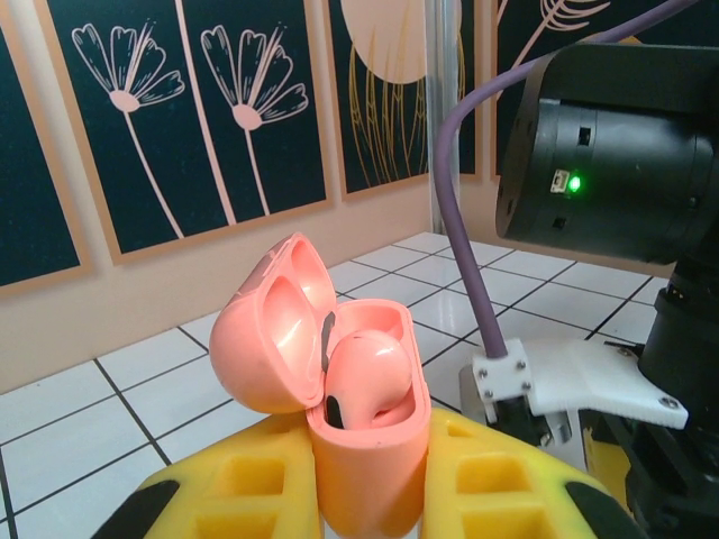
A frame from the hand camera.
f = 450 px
Q: Say how far point (x=470, y=340) is from point (x=400, y=445). Give it in m.
A: 0.433 m.
Q: Camera distance of point (x=470, y=340)? Give it in m.
A: 0.482 m.
Q: Which object lies further away from the lens, point (x=573, y=165) or point (x=400, y=445)?
A: Point (x=573, y=165).
